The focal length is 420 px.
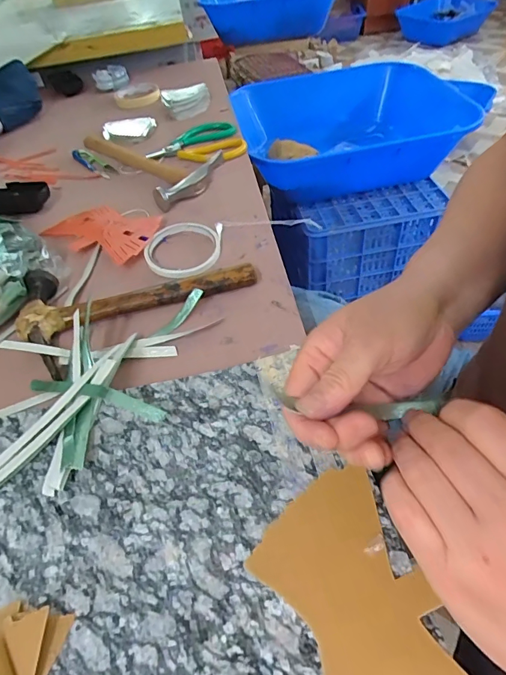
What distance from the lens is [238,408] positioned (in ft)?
1.096

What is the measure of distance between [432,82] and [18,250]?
1331 mm

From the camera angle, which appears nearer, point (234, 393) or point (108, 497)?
point (108, 497)

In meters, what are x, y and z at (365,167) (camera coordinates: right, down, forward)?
(0.284, -0.428, 1.065)

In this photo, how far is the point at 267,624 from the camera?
0.238 meters

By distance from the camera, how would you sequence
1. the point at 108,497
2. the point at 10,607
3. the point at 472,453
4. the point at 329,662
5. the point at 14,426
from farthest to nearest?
1. the point at 14,426
2. the point at 108,497
3. the point at 10,607
4. the point at 329,662
5. the point at 472,453

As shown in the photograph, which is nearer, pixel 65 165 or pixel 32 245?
pixel 32 245

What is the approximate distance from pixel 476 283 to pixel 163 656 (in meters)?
0.290

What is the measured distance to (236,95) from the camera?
123.6 cm

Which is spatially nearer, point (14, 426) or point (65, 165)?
point (14, 426)

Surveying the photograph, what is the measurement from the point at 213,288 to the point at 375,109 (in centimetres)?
117.7

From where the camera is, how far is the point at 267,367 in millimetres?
359

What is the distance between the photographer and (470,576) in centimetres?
17.7

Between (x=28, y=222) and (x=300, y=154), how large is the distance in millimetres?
800

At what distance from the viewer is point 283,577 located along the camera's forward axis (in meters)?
0.252

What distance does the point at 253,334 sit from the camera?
40.3cm

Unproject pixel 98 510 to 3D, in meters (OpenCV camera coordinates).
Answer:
(-0.106, 0.118, 0.289)

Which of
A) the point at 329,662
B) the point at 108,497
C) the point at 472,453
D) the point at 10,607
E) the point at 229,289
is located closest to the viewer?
the point at 472,453

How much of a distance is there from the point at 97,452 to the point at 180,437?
63 mm

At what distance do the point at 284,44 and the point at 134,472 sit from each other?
2.060 meters

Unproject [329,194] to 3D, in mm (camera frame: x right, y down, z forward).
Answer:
(204, -384, 1135)

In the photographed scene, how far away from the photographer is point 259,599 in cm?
24.6

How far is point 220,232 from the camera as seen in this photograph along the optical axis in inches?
20.15
